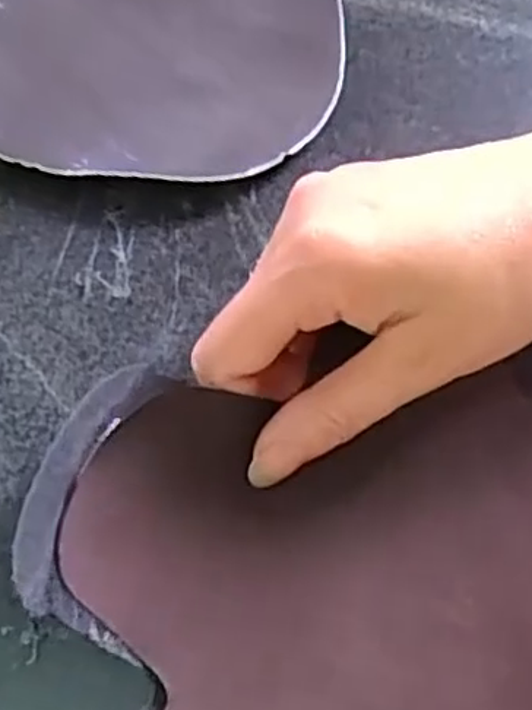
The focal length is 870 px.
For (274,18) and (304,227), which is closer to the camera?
(304,227)

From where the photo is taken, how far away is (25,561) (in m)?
0.228

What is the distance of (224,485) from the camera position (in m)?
0.249

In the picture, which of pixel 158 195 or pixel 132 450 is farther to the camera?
pixel 158 195

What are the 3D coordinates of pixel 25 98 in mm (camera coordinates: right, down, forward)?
(-91, -97, 336)

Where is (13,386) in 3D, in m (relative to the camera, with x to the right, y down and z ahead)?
(-0.084, 0.011, 0.294)

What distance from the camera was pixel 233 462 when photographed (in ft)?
0.821

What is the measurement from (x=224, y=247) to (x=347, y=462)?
9.9 cm

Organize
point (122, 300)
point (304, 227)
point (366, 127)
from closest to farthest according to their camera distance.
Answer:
point (304, 227) → point (122, 300) → point (366, 127)

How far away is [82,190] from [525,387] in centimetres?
17.5

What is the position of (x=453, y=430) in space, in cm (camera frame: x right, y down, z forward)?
(5.8, 2.4, 26.9)

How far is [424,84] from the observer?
0.354 m

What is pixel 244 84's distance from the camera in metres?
0.338

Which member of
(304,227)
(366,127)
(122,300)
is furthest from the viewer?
(366,127)

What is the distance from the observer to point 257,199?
32.7cm

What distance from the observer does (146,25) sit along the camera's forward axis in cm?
35.4

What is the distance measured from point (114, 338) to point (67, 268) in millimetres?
34

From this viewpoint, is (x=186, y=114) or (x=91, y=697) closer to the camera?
(x=91, y=697)

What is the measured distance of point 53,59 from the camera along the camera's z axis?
13.66 inches

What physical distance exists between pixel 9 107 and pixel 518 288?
20.6cm

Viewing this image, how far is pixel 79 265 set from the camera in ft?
1.036

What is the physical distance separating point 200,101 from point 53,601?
197 millimetres

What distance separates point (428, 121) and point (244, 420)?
0.526 feet
